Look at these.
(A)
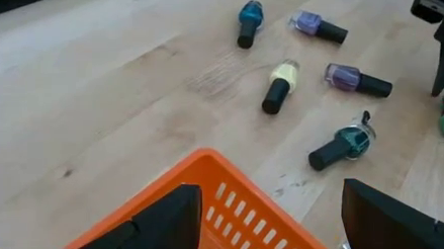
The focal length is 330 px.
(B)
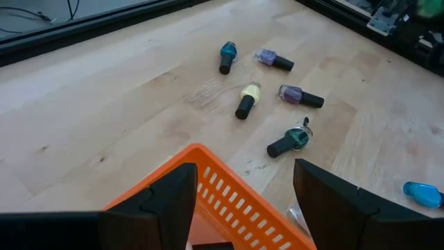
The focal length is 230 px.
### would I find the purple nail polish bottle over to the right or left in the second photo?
right

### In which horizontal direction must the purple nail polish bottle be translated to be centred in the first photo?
left

